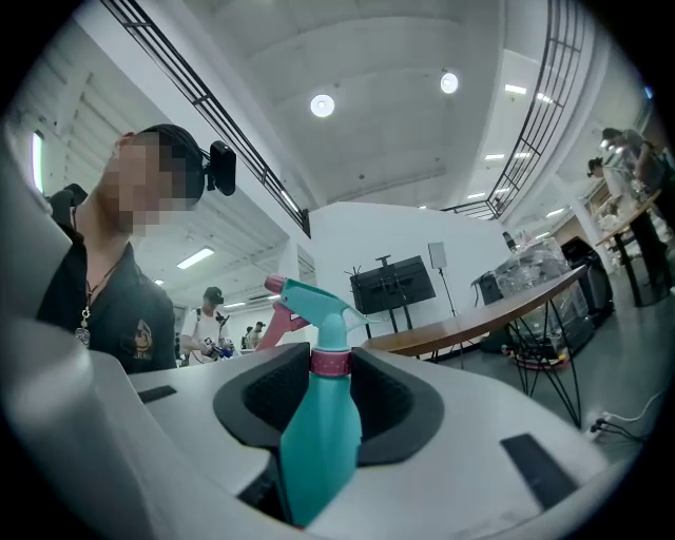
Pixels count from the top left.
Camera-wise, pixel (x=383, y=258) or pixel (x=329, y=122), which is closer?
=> pixel (x=383, y=258)
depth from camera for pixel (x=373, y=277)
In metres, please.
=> 2.25
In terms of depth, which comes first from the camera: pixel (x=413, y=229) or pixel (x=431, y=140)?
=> pixel (x=413, y=229)
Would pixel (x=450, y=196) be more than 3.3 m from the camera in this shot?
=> yes
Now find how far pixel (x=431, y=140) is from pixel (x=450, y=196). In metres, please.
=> 2.31
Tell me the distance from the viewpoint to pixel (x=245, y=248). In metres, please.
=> 2.83
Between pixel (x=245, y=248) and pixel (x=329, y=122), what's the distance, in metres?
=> 3.34
